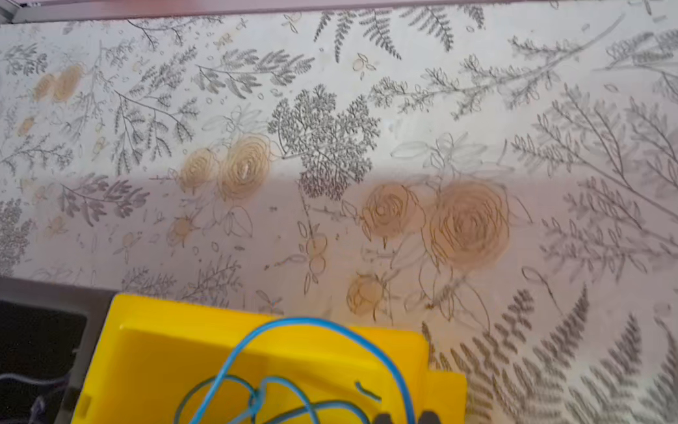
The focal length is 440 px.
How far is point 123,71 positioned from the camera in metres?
0.39

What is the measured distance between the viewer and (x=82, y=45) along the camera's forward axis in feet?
1.47

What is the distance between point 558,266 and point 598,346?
31 mm

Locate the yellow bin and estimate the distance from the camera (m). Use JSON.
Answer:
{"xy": [140, 418], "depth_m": 0.166}

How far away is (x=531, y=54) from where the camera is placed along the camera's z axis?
19.8 centimetres

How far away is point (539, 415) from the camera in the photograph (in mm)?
154

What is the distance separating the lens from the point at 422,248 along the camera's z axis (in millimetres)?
199

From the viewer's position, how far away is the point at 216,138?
0.30m

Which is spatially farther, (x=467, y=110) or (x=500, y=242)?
(x=467, y=110)

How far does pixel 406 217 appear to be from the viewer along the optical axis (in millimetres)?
208

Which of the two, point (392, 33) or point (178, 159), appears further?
point (178, 159)

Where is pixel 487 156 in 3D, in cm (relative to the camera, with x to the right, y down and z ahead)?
(7.0, -2.4, 19.5)

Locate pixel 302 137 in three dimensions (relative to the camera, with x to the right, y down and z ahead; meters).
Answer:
(-0.019, -0.041, 0.261)

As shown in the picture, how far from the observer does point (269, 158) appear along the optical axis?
10.66 inches

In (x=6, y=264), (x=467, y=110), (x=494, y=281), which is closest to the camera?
(x=494, y=281)

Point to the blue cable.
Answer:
(309, 322)

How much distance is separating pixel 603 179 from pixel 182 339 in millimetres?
166

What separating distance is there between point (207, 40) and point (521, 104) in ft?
0.82

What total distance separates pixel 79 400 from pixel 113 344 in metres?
0.02
